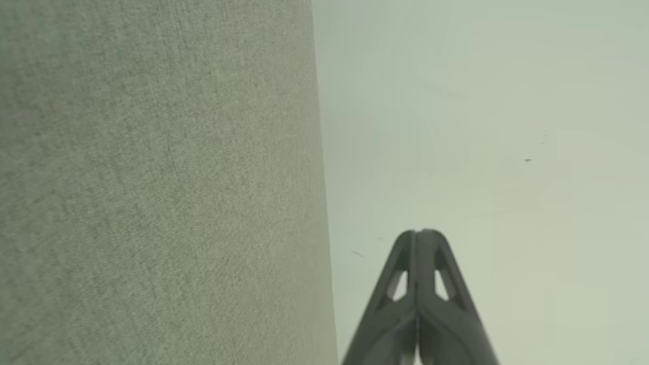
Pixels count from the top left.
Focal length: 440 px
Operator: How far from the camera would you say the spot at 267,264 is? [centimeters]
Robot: 27.3 cm from the camera.
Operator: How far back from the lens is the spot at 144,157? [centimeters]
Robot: The camera is 17.1 cm from the spot at 144,157.
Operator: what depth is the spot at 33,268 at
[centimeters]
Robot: The spot at 33,268 sits about 13.7 cm away.
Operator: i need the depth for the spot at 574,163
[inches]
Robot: 20.0 in from the camera.
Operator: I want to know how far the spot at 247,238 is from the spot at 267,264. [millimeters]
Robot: Close to 34 mm.
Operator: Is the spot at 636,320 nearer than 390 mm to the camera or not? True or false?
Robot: False.
